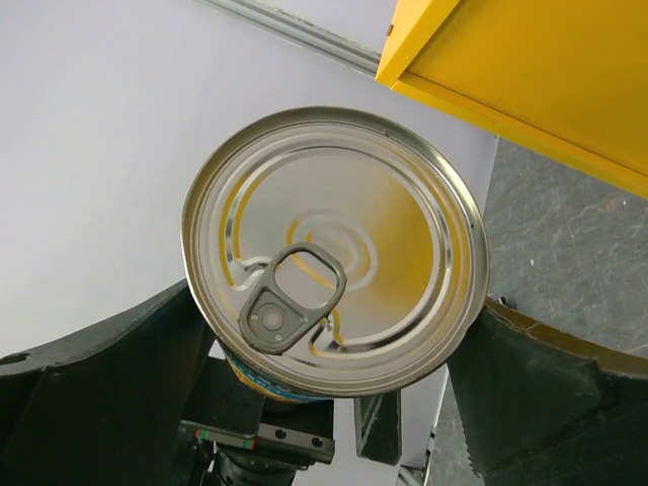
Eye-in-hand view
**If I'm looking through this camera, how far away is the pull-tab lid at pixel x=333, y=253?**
about 4.4 inches

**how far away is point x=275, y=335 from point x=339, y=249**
about 1.2 inches

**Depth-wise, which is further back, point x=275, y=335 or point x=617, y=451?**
point x=275, y=335

